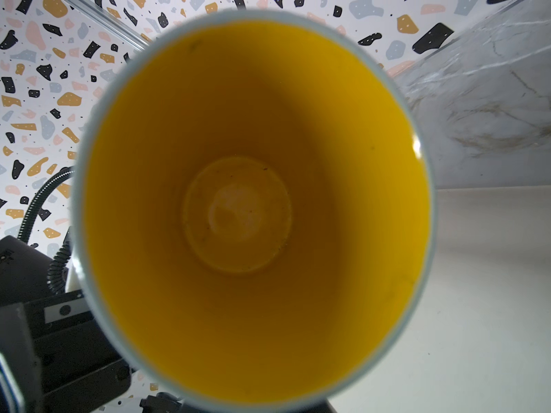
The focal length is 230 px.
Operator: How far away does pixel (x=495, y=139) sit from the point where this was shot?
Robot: approx. 10.6 inches
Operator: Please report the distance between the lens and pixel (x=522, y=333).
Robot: approx. 7.4 inches
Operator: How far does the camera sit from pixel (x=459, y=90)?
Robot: approx. 13.2 inches
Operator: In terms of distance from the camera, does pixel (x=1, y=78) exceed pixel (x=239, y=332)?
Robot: yep
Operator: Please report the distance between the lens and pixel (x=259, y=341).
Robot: approx. 3.0 inches
